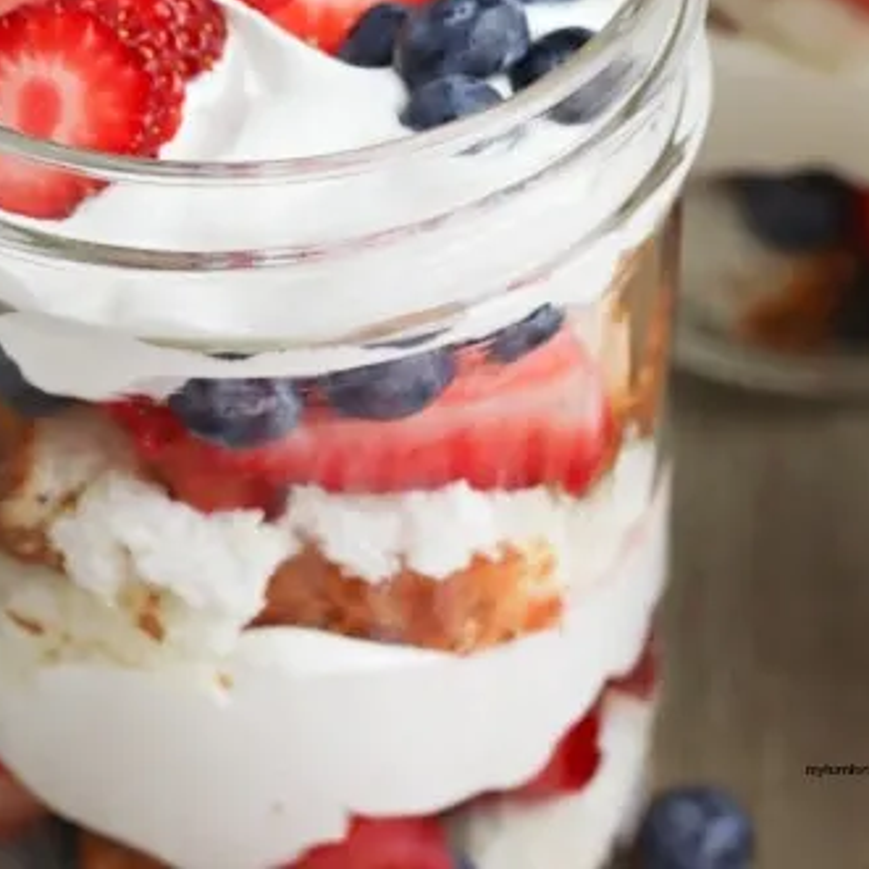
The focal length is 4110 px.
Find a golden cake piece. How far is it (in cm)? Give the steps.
Location: (421, 602)
Edges: (266, 602), (563, 599)
Apparent span = √((563 − 266)² + (602 − 599)²) = 297 px
True span ≈ 2.7 cm
Distance from the camera = focal length × true span ÷ apparent span = 4110 × 2.7 ÷ 297 = 37.4 cm
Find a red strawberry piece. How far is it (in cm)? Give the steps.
Location: (413, 450)
Edges: (150, 466), (613, 413)
Apparent span = √((613 − 150)² + (466 − 413)²) = 466 px
True span ≈ 4.2 cm
Distance from the camera = focal length × true span ÷ apparent span = 4110 × 4.2 ÷ 466 = 37.0 cm
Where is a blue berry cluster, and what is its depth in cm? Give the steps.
Location: (345, 389)
Edges: (182, 421), (560, 326)
Apparent span = √((560 − 182)² + (421 − 326)²) = 390 px
True span ≈ 3.5 cm
Distance from the camera = focal length × true span ÷ apparent span = 4110 × 3.5 ÷ 390 = 36.9 cm
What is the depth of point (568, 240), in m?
0.372
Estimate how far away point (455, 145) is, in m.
0.359
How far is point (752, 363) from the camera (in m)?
0.498
